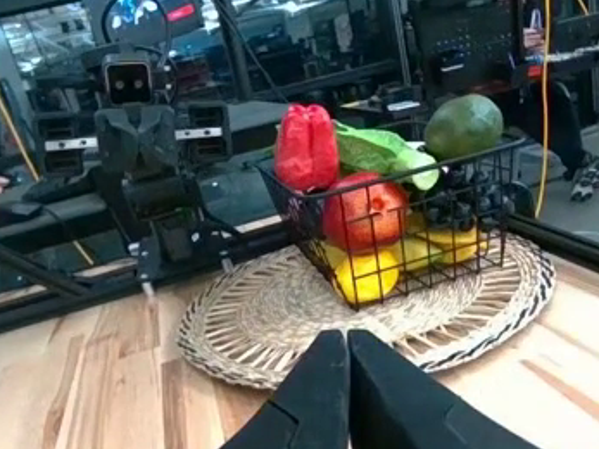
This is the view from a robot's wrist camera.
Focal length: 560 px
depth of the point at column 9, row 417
About 49.8 cm
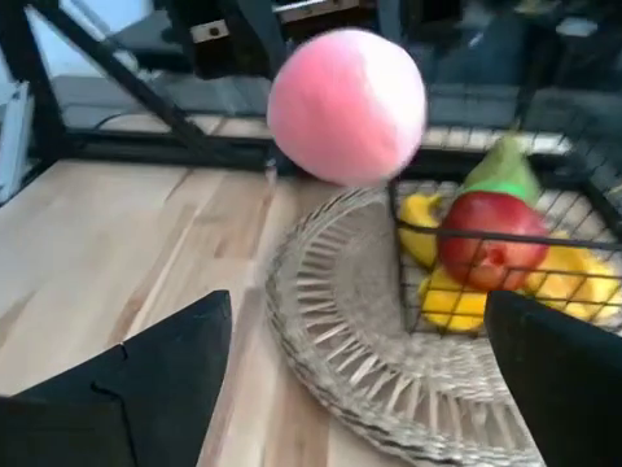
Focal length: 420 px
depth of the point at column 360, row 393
About 30.5 cm
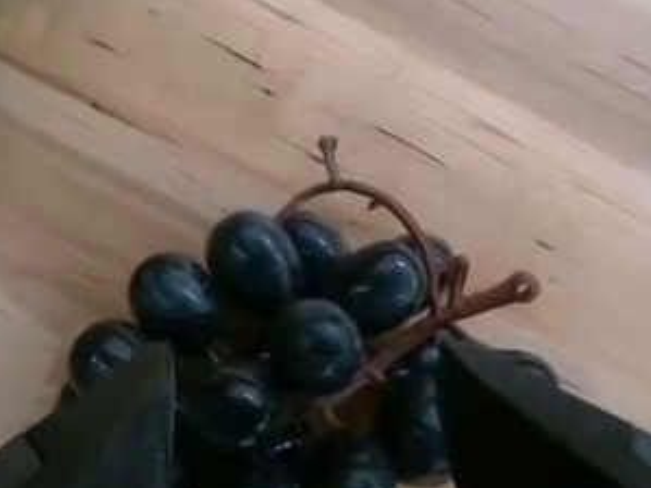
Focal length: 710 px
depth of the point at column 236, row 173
About 15.9 cm
